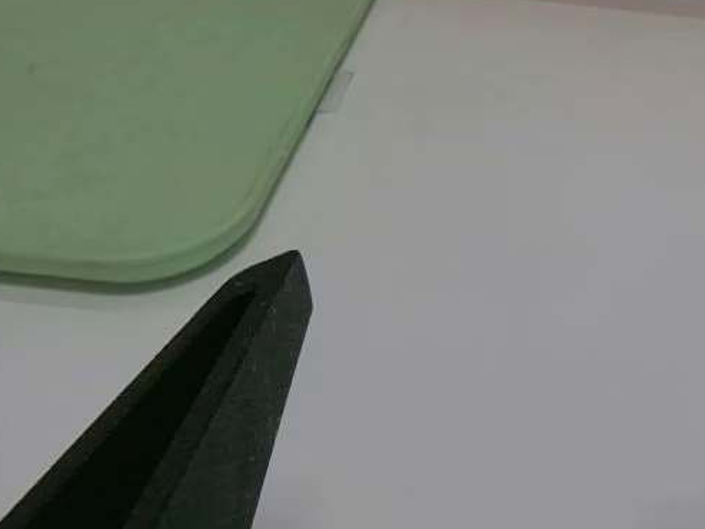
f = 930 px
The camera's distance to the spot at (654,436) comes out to 22.4 centimeters.
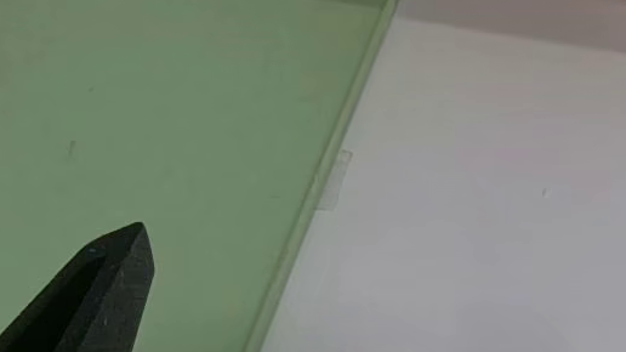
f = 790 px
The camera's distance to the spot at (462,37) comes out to 35.8 centimeters.
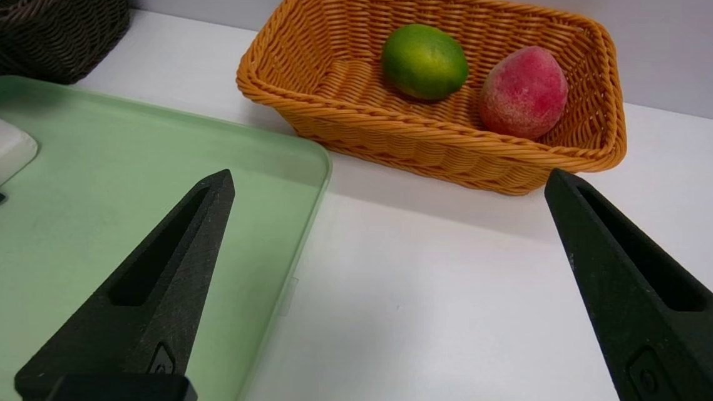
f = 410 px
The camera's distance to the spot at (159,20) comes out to 50.0 centimeters.
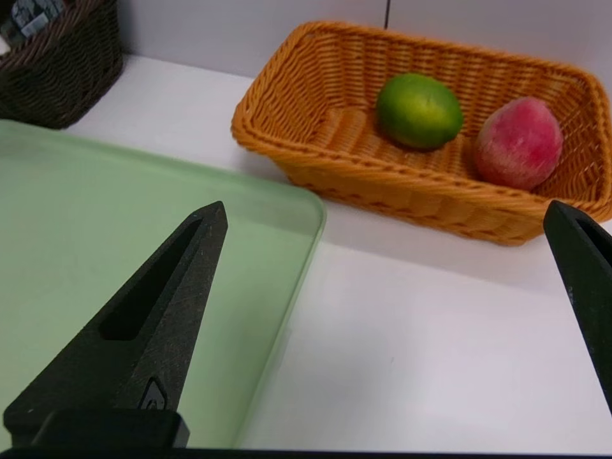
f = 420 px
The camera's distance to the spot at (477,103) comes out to 40.1 centimeters.
